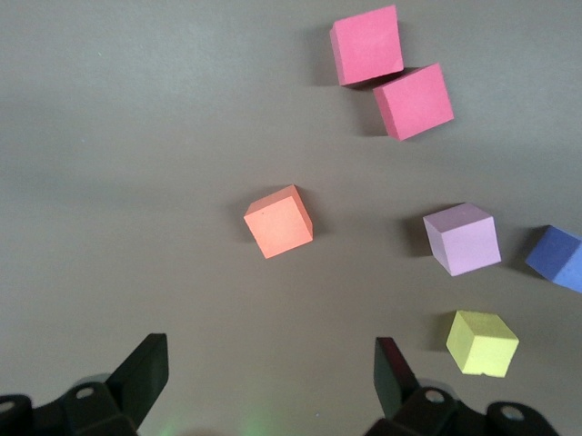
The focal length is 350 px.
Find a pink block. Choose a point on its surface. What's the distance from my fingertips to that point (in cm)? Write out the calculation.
Where the fingertips would meet: at (271, 355), depth ≈ 16.4 cm
Pink block: at (413, 102), depth ≈ 36.2 cm
Ahead = object depth - fingertip depth = 36.2 - 16.4 = 19.8 cm
Right of the fingertips ≈ 13.3 cm
Down from the fingertips ≈ -18.6 cm
Total distance = sqrt(ahead^2 + right^2 + down^2) = sqrt(19.8^2 + 13.3^2 + (-18.6)^2) = 30.2 cm
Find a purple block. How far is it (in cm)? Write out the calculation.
Location: (461, 231)
Opposite edges: (454, 207), (473, 270)
Span in pixels = sqrt((473 - 454)^2 + (270 - 207)^2) = 66 px
Actual span ≈ 8.2 cm
Distance = focal length * actual span / span in pixels = 350 * 8.2 / 66 = 43.5 cm
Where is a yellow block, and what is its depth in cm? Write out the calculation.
Location: (482, 344)
Opposite edges: (479, 373), (485, 313)
Span in pixels = sqrt((485 - 479)^2 + (373 - 313)^2) = 60 px
Actual span ≈ 8.2 cm
Distance = focal length * actual span / span in pixels = 350 * 8.2 / 60 = 47.8 cm
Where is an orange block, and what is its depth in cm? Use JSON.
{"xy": [277, 220], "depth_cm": 40.8}
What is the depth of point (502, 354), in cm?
46.4
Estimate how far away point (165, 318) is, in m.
0.53
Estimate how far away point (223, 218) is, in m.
0.47
